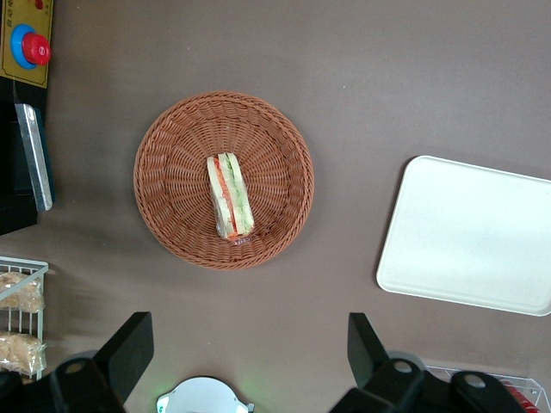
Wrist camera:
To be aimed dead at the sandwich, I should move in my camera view up.
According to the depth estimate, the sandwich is 513 mm from the camera.
